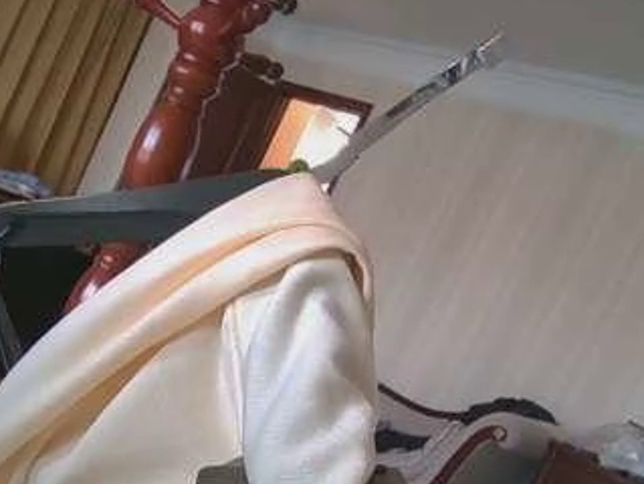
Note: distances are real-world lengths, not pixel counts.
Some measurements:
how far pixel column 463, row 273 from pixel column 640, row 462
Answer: Around 4.9 ft
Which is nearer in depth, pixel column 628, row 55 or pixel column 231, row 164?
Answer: Pixel column 628, row 55
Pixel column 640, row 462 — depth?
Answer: Around 10.0 ft
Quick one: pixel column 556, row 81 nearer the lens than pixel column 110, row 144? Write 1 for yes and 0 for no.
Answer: 1
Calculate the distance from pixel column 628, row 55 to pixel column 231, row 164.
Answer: Around 8.7 ft
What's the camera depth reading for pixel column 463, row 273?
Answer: Around 14.1 ft
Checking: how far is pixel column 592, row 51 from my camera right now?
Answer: Around 12.4 ft
